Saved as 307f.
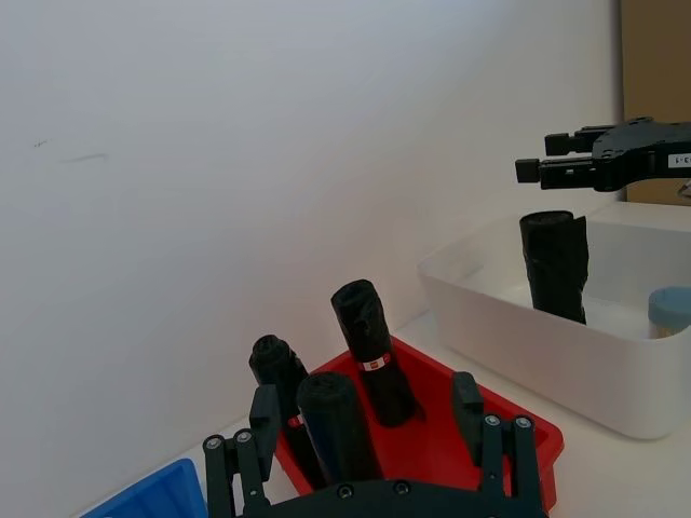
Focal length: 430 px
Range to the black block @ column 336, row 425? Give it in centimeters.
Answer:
27.3 centimeters
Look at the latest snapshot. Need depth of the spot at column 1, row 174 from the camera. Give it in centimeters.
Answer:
38.2 centimeters
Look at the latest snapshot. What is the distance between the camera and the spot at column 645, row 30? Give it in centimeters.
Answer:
67.7 centimeters
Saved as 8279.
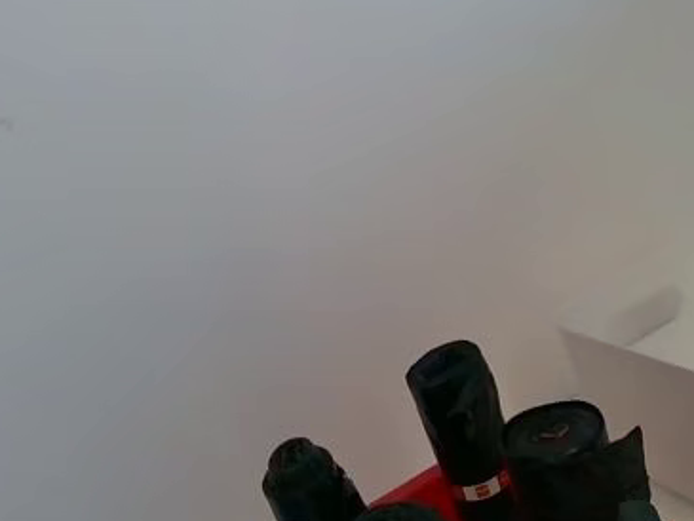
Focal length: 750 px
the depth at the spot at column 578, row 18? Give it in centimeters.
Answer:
57.7 centimeters
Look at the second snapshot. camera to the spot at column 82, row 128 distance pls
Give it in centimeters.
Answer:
46.2 centimeters
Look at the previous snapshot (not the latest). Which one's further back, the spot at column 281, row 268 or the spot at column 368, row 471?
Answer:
the spot at column 281, row 268
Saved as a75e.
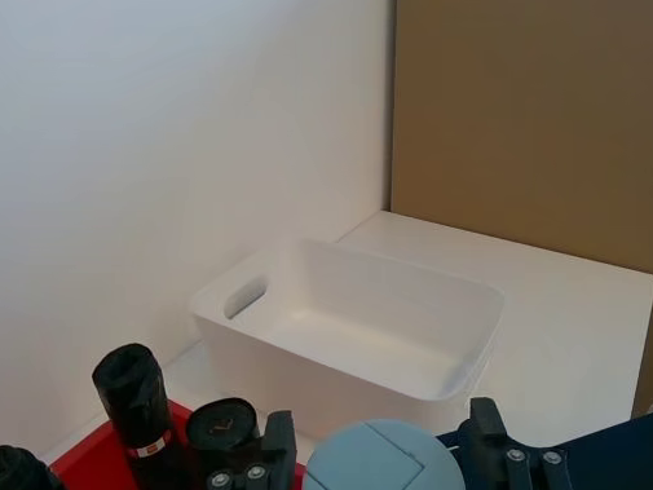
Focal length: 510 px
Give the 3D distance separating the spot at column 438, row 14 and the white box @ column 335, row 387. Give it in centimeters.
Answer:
61.3 centimeters
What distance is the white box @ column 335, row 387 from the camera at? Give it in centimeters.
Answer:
44.6 centimeters
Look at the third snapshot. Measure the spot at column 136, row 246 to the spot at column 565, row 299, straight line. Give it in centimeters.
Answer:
56.4 centimeters
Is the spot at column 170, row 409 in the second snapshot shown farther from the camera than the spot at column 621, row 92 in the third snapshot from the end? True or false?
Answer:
false
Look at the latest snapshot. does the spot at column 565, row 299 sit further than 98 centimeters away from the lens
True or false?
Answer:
false
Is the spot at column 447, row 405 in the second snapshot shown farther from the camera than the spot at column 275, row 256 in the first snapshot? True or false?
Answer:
false
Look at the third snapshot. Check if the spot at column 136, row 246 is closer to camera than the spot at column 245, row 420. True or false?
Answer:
false
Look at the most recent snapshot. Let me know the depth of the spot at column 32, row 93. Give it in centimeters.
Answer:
43.2 centimeters
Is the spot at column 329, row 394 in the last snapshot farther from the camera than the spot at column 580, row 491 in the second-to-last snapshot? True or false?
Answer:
true
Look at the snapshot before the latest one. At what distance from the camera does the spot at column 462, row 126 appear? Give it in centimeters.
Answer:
55.3 centimeters
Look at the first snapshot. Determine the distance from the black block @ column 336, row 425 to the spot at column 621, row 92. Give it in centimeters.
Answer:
82.2 centimeters
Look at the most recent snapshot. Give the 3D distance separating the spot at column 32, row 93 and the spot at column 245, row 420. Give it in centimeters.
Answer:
31.8 centimeters
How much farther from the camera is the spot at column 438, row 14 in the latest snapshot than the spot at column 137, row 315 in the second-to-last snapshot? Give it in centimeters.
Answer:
30.0 centimeters
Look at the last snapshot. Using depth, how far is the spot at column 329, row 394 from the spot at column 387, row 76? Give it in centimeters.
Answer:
62.1 centimeters
